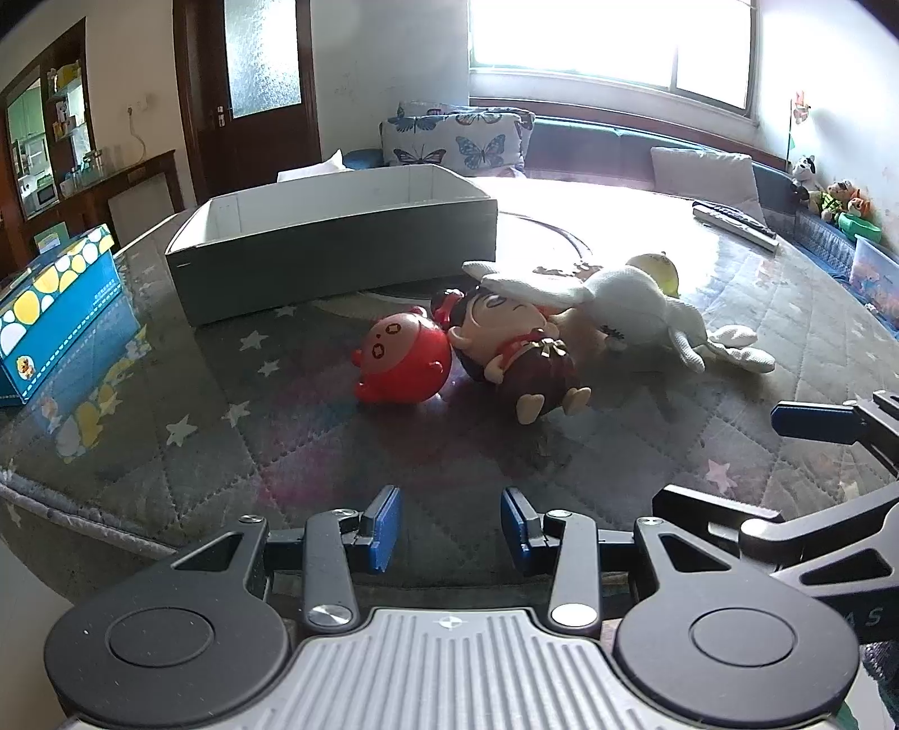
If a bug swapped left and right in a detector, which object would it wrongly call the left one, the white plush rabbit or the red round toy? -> The white plush rabbit
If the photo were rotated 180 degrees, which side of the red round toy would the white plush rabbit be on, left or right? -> Left
